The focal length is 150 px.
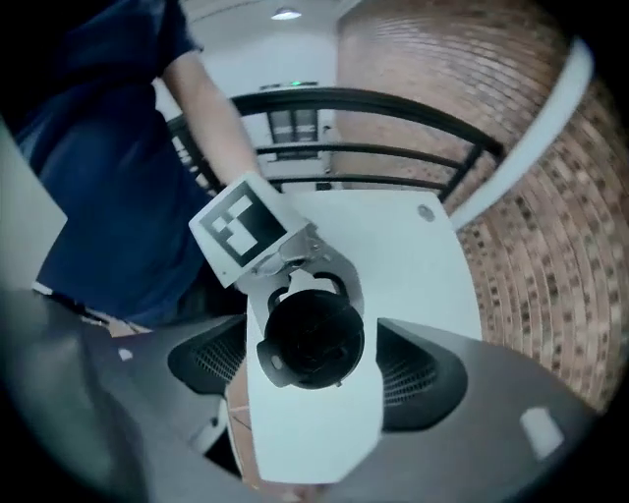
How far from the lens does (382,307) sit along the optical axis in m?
0.29

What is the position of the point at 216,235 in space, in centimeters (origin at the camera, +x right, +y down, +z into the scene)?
(-7.5, -0.9, 10.4)

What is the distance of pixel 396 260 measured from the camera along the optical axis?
333 mm

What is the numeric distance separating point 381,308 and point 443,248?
26.4cm

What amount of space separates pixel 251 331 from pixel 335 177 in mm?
703

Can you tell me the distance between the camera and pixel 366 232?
36.6cm

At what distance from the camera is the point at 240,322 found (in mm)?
78

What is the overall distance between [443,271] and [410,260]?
10.9 centimetres

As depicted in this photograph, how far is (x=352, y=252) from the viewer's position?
345 millimetres

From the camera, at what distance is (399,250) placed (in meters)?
0.34

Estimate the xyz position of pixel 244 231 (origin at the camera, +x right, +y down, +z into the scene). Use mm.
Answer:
(-54, -12, 110)

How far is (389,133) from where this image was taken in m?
1.39

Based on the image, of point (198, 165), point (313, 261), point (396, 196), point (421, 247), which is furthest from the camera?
point (198, 165)

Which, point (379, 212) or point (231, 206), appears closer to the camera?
point (231, 206)

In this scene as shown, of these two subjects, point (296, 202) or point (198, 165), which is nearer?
point (296, 202)

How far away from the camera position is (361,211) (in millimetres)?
391

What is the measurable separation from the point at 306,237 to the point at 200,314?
0.36 m

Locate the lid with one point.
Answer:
[310,339]
